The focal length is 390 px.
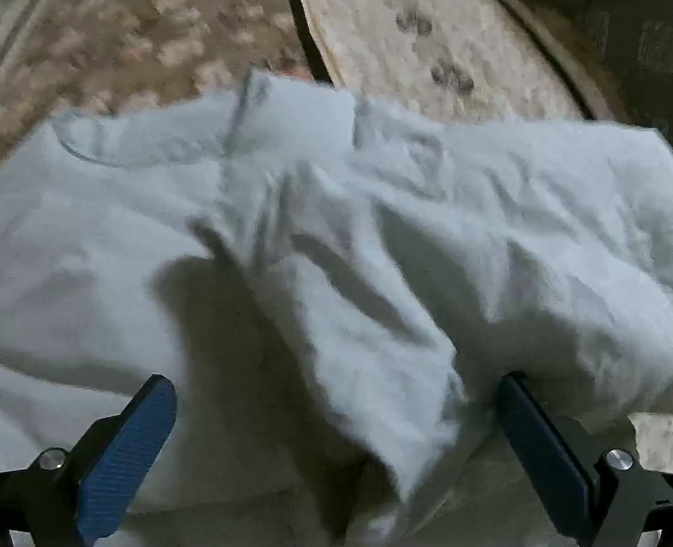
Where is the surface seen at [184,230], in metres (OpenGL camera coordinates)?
(-0.065, 0.018, -0.159)

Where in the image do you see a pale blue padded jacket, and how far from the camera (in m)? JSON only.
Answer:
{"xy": [182, 270], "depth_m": 0.146}

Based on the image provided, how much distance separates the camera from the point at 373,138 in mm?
248

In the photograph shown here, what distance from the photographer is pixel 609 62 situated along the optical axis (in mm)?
372

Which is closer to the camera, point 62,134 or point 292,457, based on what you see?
point 292,457

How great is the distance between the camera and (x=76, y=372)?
12.6 centimetres

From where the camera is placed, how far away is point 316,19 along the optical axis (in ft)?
1.200

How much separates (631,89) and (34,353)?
2.018ft

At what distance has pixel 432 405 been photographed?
0.105 metres

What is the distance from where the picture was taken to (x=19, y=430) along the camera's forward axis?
11.7 cm

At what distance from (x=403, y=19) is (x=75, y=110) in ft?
1.214

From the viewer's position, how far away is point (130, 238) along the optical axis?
0.149 meters

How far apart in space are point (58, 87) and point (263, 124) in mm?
264

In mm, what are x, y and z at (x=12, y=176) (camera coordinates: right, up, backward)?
(-238, 71, -208)

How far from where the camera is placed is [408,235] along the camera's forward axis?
115mm

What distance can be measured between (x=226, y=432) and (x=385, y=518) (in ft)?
0.204

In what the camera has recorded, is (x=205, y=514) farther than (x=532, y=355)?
Yes

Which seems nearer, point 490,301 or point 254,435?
point 490,301

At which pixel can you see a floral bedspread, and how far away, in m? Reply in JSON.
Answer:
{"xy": [182, 29], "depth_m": 0.334}
